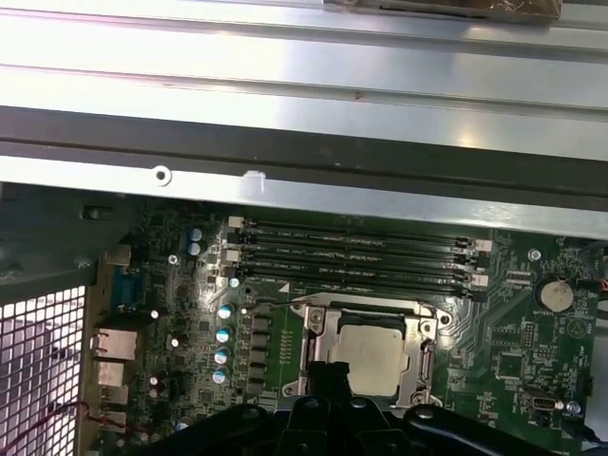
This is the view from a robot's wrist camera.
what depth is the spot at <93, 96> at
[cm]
26.6cm.
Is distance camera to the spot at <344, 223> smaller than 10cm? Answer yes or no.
No.
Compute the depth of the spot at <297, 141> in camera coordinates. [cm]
9.0cm.
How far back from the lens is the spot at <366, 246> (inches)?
9.4in.
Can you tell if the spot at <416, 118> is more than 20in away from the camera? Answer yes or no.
No.
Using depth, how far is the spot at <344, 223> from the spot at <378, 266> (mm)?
34mm.
